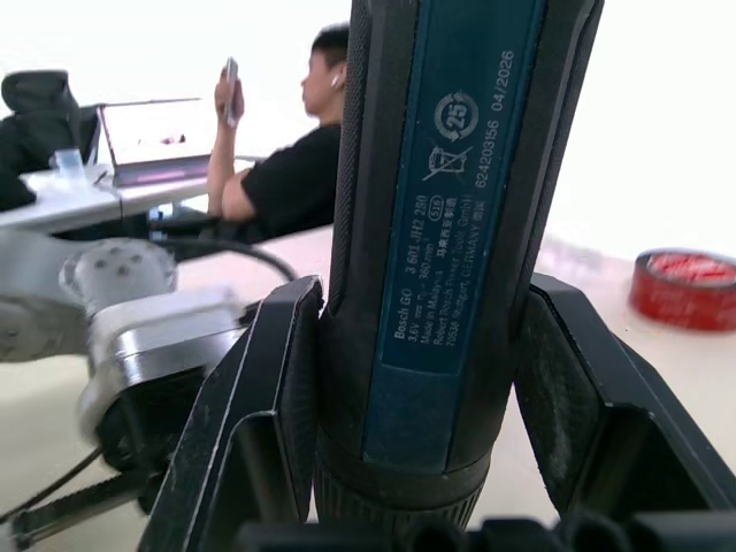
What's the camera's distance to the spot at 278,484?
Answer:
Around 2.5 in.
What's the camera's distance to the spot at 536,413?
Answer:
Around 2.9 in.
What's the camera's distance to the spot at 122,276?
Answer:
Around 8.9 in.
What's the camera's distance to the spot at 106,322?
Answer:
Around 6.5 in.
